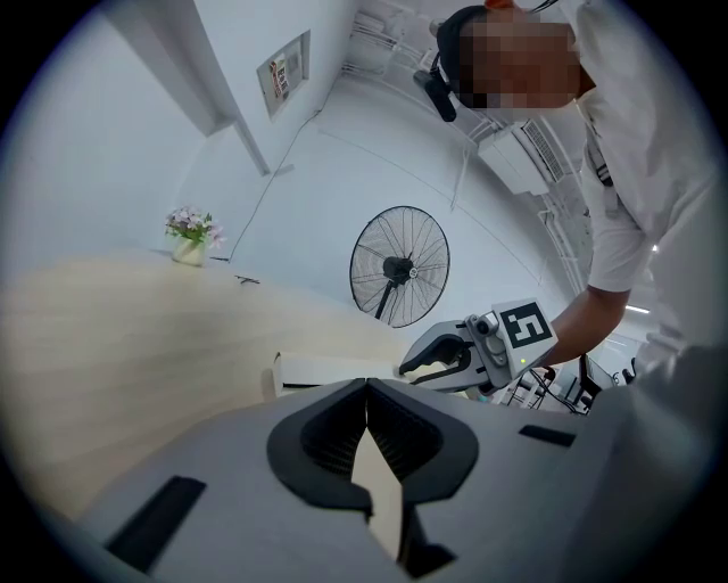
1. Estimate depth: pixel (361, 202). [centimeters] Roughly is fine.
163 centimeters
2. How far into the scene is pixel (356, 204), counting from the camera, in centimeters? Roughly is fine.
163 centimeters
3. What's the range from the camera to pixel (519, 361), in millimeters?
138 millimeters
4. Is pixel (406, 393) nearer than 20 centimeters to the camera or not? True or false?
True
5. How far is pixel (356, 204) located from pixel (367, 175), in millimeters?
353 millimeters
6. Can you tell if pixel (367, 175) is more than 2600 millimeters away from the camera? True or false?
False
